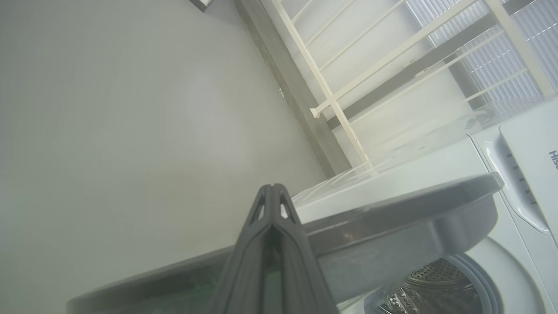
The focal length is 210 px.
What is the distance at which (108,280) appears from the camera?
0.445 meters

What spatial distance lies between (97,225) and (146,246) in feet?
0.398

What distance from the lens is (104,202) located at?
0.510m

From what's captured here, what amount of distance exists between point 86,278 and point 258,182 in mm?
551

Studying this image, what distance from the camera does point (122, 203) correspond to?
1.758 feet

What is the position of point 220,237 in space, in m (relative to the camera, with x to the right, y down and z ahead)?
(-0.182, 0.267, 0.665)

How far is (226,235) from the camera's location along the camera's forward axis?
68.0cm

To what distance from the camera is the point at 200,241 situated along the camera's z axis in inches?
24.34

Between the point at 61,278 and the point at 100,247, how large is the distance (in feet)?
0.278

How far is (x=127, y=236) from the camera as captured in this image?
1.676 ft

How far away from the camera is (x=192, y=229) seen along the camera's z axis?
618 millimetres

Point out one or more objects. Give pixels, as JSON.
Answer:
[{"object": "cream railing", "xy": [340, 109]}]

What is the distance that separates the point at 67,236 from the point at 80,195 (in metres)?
0.094

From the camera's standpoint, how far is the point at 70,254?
43.0 centimetres

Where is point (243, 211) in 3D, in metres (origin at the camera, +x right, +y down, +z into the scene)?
(-0.123, 0.210, 0.751)
